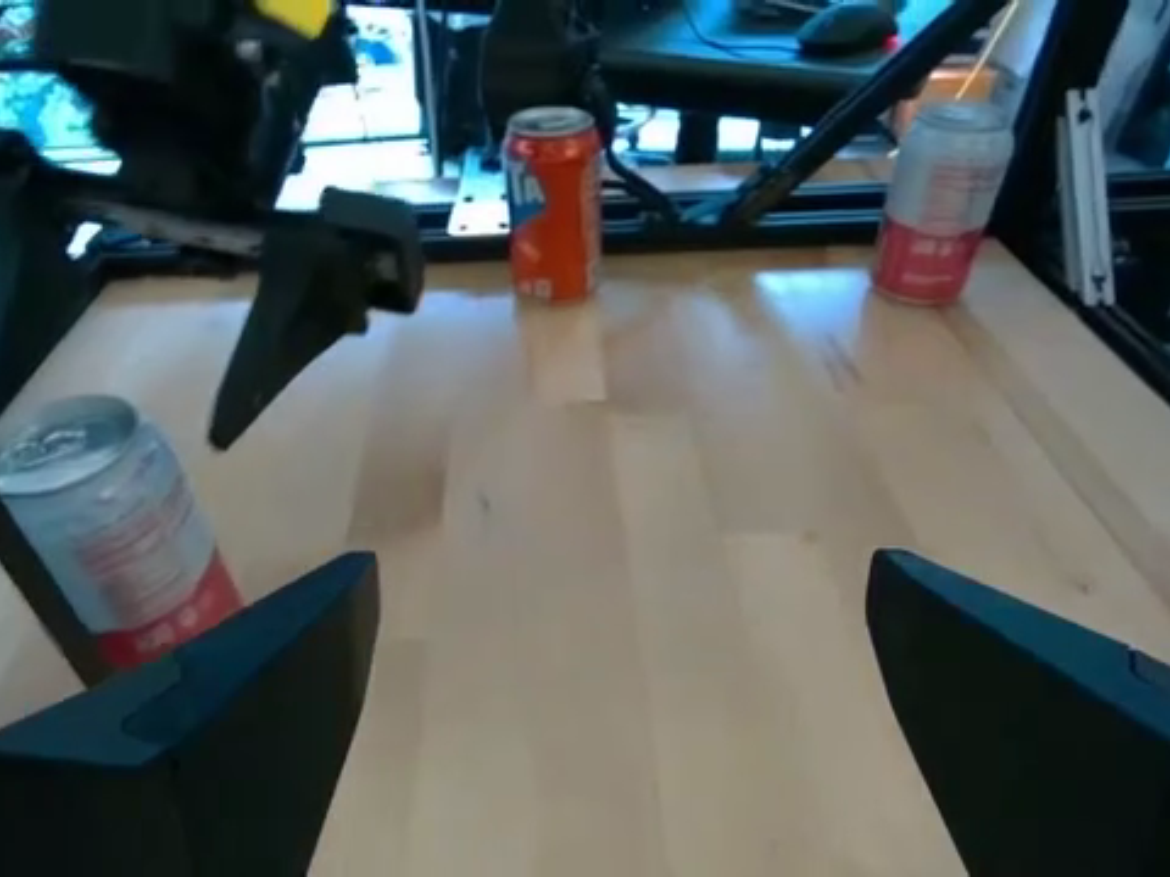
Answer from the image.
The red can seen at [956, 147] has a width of 6 cm.
